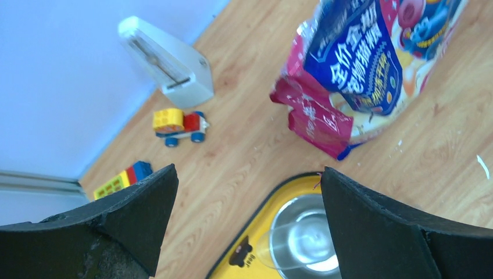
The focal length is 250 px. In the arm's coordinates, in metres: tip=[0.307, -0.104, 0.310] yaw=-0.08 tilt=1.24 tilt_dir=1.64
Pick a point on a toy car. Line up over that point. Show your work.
Toy car: at (175, 126)
Spot straight below the gripper: (316, 203)
Error right in the image ≈ -0.242 m
Error up in the image ≈ 0.142 m
Image right, in the arm's axes = (cos(yaw), sin(yaw)) = (cos(-0.08), sin(-0.08)) = (0.997, -0.080)
Image up, in the arm's axes = (-sin(yaw), cos(yaw)) = (0.080, 0.997)
Move = error right × image right + error up × image up = -0.242 × (0.997, -0.080) + 0.142 × (0.080, 0.997) = (-0.230, 0.161) m
Target = tip + move = (0.307, -0.104) + (-0.230, 0.161) = (0.077, 0.057) m
Length of the move = √((-0.230)² + 0.161²) = 0.281 m
Lined up before moving (within 0.02 m)? 0.281 ≥ 0.02, so no
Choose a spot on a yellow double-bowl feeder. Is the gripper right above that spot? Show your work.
Yellow double-bowl feeder: at (281, 247)
Spot straight below the gripper: (316, 203)
Error right in the image ≈ -0.052 m
Error up in the image ≈ -0.063 m
Image right, in the arm's axes = (cos(yaw), sin(yaw)) = (cos(-0.08), sin(-0.08)) = (0.997, -0.080)
Image up, in the arm's axes = (-sin(yaw), cos(yaw)) = (0.080, 0.997)
Move = error right × image right + error up × image up = -0.052 × (0.997, -0.080) + (-0.063) × (0.080, 0.997) = (-0.057, -0.059) m
Target = tip + move = (0.307, -0.104) + (-0.057, -0.059) = (0.250, -0.163) m
Length of the move = √((-0.057)² + (-0.059)²) = 0.082 m
Lined up (within 0.02 m)? 0.082 ≥ 0.02, so no
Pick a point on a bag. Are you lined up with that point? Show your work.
Bag: at (368, 47)
Spot straight below the gripper: (316, 203)
Error right in the image ≈ 0.086 m
Error up in the image ≈ 0.132 m
Image right, in the arm's axes = (cos(yaw), sin(yaw)) = (cos(-0.08), sin(-0.08)) = (0.997, -0.080)
Image up, in the arm's axes = (-sin(yaw), cos(yaw)) = (0.080, 0.997)
Move = error right × image right + error up × image up = 0.086 × (0.997, -0.080) + 0.132 × (0.080, 0.997) = (0.096, 0.125) m
Target = tip + move = (0.307, -0.104) + (0.096, 0.125) = (0.403, 0.021) m
Length of the move = √(0.096² + 0.125²) = 0.158 m
Lined up (within 0.02 m)? 0.158 ≥ 0.02, so no
